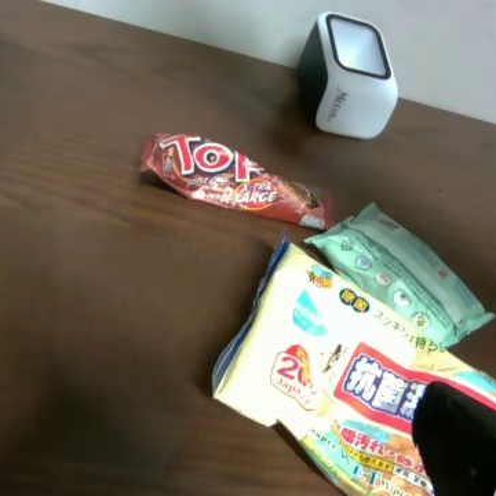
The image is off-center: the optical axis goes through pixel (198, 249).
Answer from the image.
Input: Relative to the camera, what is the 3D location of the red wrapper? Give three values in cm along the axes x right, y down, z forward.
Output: (2.3, -5.2, 33.5)
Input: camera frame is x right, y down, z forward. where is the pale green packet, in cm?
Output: (14.4, 1.5, 31.9)
